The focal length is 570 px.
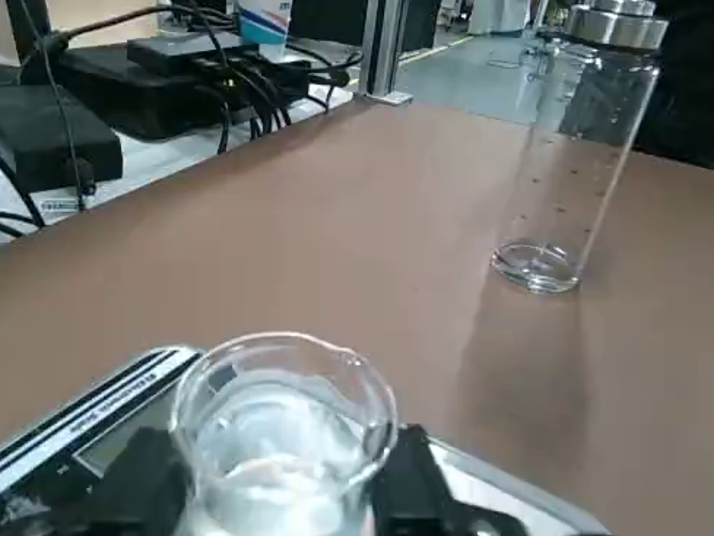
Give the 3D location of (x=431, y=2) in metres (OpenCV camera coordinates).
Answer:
(0.729, -2.632, 5.614)

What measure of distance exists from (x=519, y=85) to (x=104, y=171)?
4.967m

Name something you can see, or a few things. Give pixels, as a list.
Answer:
- clear bottle (574, 149)

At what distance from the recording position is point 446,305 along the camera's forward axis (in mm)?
347

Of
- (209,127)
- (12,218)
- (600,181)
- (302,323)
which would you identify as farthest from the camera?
(209,127)

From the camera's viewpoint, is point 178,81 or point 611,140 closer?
point 611,140

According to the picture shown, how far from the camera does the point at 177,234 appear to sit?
0.380 m

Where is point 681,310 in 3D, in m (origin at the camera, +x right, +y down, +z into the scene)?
(0.208, 0.027, 0.377)

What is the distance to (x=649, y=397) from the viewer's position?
0.297 metres

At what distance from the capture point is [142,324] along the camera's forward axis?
293 millimetres

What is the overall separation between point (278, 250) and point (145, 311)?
4.14 inches

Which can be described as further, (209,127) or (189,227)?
(209,127)

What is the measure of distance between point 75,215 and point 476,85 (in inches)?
187.47

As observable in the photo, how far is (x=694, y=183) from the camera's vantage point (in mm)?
604

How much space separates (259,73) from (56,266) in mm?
363

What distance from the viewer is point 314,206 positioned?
0.444 metres

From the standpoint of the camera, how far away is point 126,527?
10.0 cm

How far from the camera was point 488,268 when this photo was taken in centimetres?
39.4
